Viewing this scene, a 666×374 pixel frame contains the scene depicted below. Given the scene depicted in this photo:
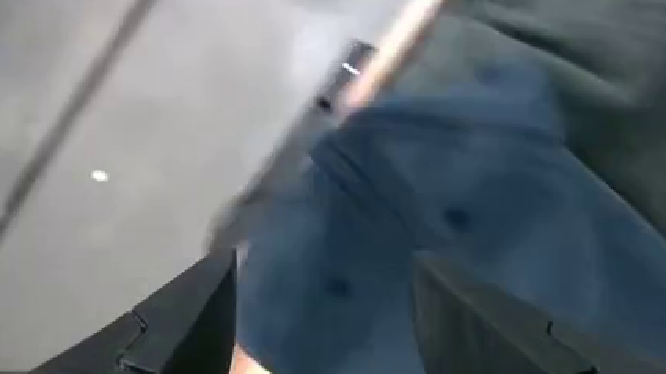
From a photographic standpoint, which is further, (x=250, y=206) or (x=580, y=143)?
(x=250, y=206)

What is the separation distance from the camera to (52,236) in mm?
1693

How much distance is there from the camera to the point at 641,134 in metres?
0.228

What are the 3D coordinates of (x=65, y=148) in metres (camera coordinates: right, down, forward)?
(-0.973, -0.141, 1.748)

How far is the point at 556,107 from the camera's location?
23.0 centimetres

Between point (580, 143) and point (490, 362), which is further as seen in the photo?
point (580, 143)

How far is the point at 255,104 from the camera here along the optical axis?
1.508 m

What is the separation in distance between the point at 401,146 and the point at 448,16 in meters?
0.105

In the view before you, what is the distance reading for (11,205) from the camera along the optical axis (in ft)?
5.877

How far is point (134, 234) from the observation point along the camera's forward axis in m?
1.573

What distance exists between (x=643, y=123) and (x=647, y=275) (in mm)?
63

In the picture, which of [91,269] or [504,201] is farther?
[91,269]

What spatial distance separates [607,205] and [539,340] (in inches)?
7.03

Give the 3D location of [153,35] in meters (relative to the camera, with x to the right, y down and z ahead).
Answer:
(-0.621, -0.523, 1.696)

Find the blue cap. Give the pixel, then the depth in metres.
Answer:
(478, 220), 0.222 metres

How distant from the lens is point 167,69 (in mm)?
1649

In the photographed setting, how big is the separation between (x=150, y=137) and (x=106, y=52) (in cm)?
41.4

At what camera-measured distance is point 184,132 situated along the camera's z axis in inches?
62.05
